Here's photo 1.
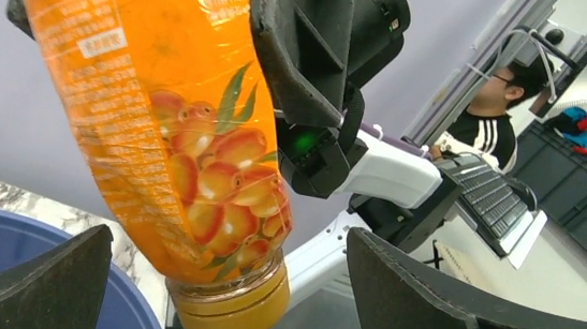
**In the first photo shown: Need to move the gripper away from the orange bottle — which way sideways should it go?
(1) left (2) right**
(2)

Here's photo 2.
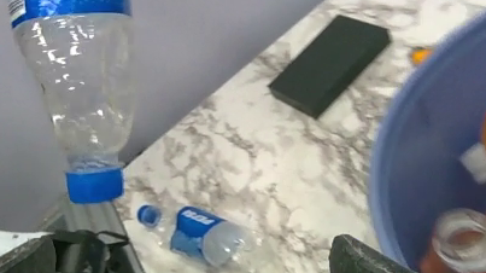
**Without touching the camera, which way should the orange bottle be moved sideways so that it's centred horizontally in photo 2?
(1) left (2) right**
(1)

